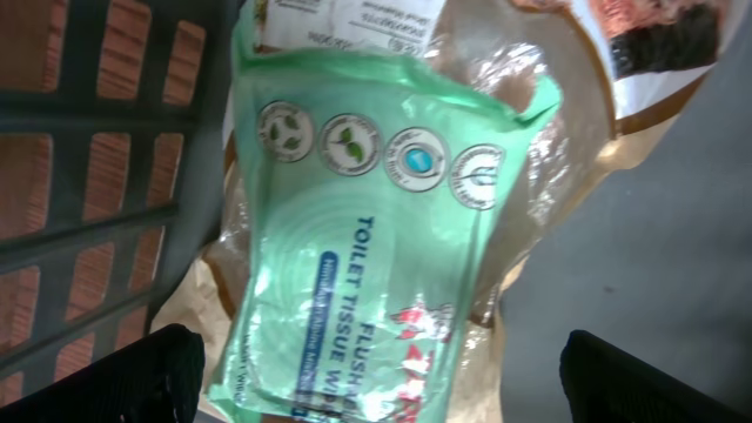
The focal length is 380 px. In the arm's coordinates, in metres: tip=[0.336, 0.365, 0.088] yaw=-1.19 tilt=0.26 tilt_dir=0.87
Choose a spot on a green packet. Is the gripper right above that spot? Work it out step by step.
Green packet: pixel (382, 152)
Spot straight below the gripper: (375, 342)
Gap right in the picture ~ 0.001 m
Gap up in the picture ~ 0.049 m
Picture right, in the arm's axes = (cos(yaw), sin(yaw)) = (cos(-1.19), sin(-1.19)) = (0.372, -0.928)
Picture up, in the arm's axes = (-sin(yaw), cos(yaw)) = (0.928, 0.372)
Move = gap right * picture right + gap up * picture up = 0.001 * (0.372, -0.928) + 0.049 * (0.928, 0.372) = (0.046, 0.017) m
Goal = tip + move = (0.336, 0.365) + (0.046, 0.017) = (0.382, 0.382) m
Length of the move = sqrt(0.046**2 + 0.017**2) = 0.049 m
Lined up (within 0.02 m)? 0.049 >= 0.02, so no
